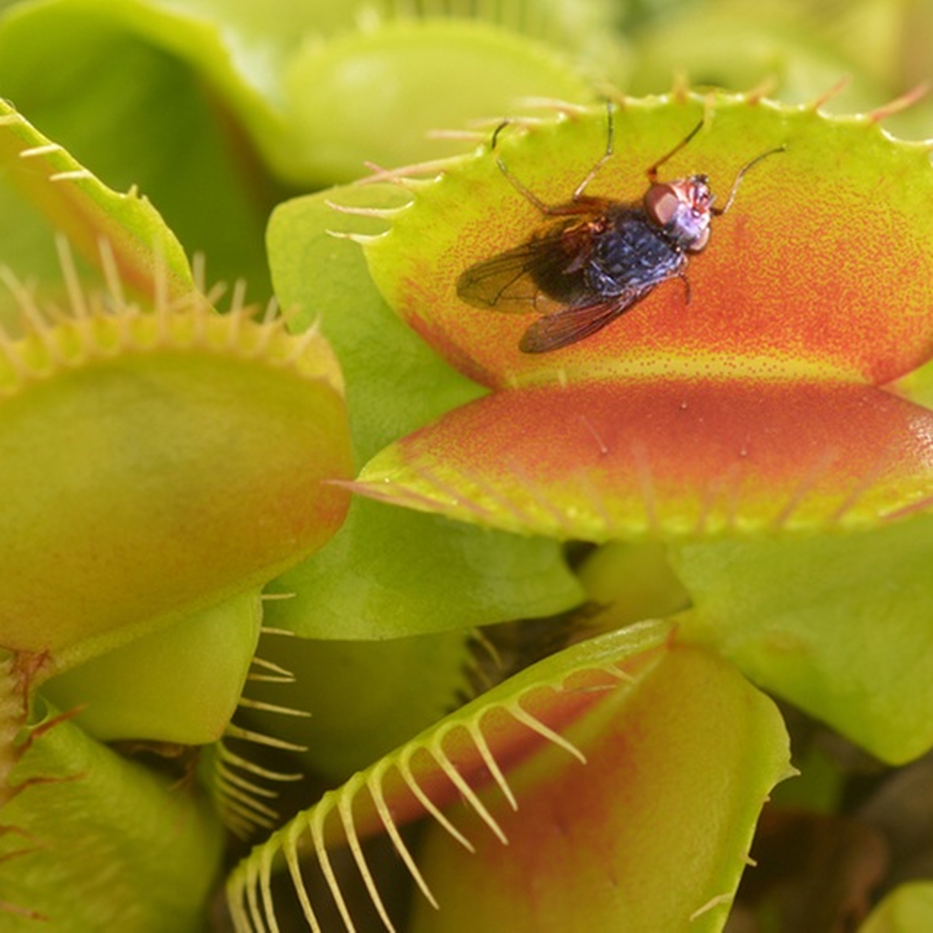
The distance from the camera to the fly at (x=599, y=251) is 7.0 centimetres.
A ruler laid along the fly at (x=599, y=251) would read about 1.0 centimetres.
